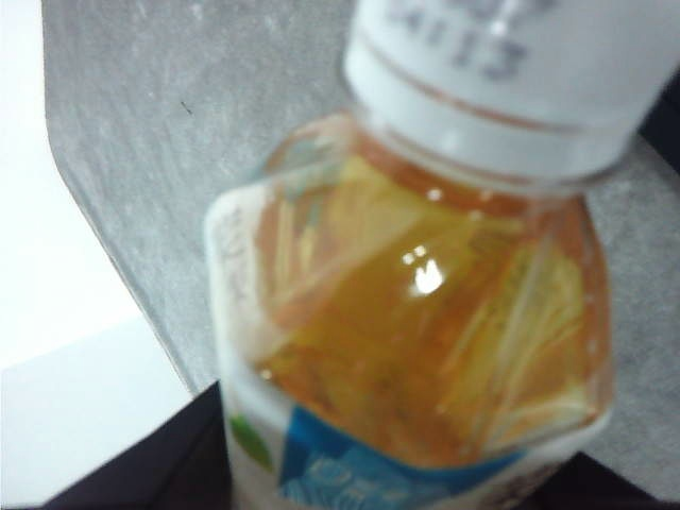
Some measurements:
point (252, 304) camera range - 337 mm
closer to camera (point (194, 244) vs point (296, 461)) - point (296, 461)
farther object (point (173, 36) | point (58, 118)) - point (58, 118)
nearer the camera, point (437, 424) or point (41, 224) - point (437, 424)
